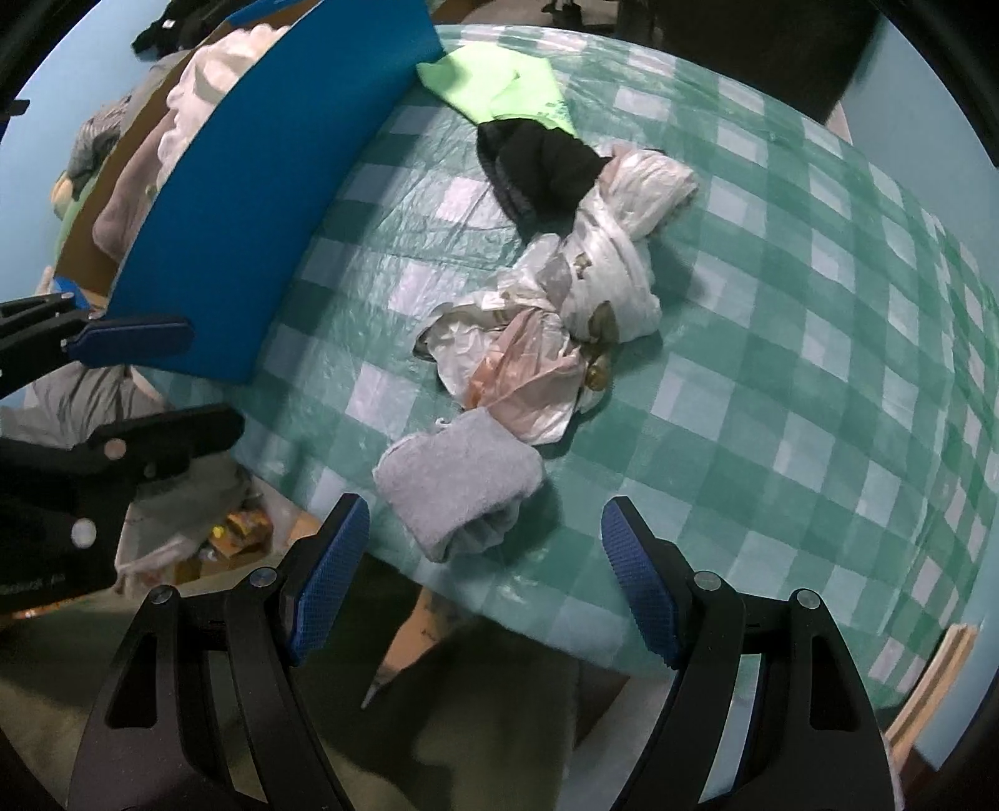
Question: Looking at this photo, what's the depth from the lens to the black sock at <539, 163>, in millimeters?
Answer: about 149 mm

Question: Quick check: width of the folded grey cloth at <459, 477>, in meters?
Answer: about 0.05 m

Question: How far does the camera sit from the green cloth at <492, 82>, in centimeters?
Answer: about 19 cm

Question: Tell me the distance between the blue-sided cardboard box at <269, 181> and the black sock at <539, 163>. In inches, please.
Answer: about 6 in

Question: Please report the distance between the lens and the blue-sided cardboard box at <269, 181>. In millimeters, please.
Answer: about 159 mm

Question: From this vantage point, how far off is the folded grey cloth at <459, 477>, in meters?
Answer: about 0.13 m

